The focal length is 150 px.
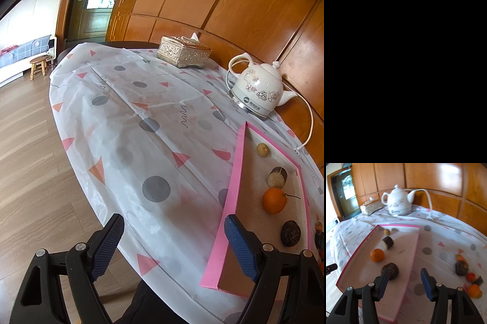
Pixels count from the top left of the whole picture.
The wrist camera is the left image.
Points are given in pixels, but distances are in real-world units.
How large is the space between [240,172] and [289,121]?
43.8cm

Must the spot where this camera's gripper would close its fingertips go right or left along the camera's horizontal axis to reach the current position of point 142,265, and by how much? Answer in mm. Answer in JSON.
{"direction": "left", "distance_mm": 32}

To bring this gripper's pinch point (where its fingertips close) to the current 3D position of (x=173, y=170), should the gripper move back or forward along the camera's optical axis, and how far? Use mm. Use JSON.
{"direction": "forward", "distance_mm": 47}

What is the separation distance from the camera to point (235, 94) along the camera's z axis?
14.82 inches

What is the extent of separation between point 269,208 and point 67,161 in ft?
2.627

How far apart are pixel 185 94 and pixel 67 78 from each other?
263 mm

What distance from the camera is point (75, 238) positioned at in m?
0.484

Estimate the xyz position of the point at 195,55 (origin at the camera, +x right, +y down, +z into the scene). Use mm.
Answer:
(103, -359, 410)

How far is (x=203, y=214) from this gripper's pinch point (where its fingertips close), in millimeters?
43

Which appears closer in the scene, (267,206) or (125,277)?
(267,206)

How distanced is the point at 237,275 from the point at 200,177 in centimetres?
12.4

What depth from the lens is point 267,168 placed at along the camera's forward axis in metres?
0.234

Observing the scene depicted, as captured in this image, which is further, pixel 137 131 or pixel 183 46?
pixel 183 46

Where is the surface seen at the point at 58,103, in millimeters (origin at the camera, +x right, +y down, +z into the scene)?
(-187, -108, 213)

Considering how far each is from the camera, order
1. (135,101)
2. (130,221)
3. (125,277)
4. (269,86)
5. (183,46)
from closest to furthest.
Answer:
(130,221) → (135,101) → (269,86) → (183,46) → (125,277)

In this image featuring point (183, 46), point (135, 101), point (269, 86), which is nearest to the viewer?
point (135, 101)

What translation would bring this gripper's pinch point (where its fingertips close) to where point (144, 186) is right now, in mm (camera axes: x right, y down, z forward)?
(-27, -19, 29)

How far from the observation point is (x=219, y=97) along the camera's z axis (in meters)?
0.341

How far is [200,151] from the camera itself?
0.207 metres

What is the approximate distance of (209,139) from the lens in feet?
0.764

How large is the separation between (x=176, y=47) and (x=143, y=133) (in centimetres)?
37.1

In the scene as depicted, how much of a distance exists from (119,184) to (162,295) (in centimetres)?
12.8

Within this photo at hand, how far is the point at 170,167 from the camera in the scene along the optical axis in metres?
0.175

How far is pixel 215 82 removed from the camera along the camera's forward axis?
0.423m

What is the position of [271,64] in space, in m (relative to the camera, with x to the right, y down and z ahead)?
(0.368, -0.355, 0.349)

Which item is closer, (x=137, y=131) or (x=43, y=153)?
(x=137, y=131)

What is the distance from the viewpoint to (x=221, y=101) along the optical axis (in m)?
0.334
